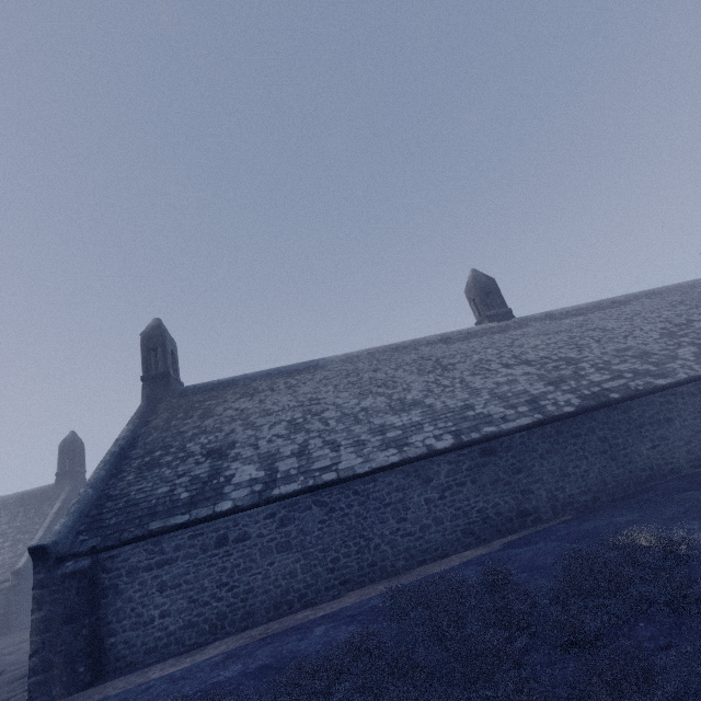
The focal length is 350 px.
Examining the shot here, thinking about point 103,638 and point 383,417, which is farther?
point 383,417

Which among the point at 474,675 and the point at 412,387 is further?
the point at 412,387

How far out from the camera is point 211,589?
9.11m

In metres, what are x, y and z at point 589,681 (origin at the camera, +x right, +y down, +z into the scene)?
(2.32, 3.21, 3.40)

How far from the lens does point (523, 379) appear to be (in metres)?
14.3

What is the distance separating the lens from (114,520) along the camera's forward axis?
980 centimetres

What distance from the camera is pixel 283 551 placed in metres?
9.62

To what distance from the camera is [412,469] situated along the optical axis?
1084 centimetres

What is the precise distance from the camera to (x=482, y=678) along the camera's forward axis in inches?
152

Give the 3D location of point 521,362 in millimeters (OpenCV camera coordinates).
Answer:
(7791, 523, 15930)

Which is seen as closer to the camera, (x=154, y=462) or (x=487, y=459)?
(x=487, y=459)

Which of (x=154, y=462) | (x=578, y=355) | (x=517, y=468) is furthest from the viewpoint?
(x=578, y=355)

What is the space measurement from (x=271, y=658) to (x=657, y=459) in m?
13.2

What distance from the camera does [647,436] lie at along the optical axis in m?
12.1

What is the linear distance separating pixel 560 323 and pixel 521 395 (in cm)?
959

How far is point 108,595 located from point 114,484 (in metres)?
3.37

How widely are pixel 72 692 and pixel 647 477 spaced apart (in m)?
16.8

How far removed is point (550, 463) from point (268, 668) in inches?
381

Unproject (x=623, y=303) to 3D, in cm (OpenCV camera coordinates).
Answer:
(1706, -291, 2188)

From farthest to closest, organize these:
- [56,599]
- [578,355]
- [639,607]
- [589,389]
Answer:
[578,355] > [589,389] > [56,599] > [639,607]

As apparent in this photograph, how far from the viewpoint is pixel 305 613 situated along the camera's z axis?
28.6 ft

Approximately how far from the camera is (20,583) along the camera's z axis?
69.4 feet

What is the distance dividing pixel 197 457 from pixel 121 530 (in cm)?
300
